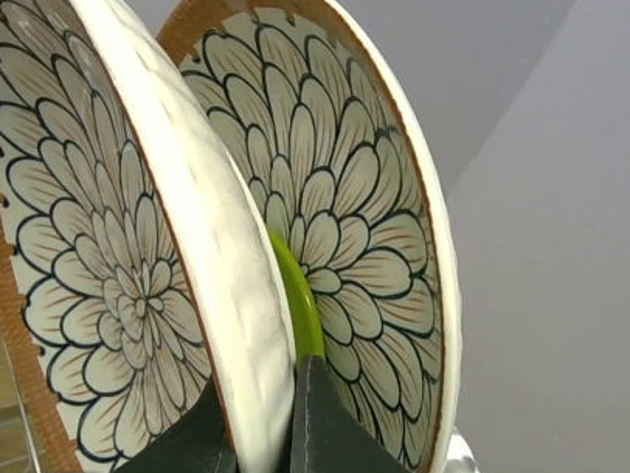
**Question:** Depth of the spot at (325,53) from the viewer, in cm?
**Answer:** ~18.3 centimetres

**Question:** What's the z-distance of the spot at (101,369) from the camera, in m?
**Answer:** ~0.235 metres

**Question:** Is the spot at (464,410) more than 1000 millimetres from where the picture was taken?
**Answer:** No

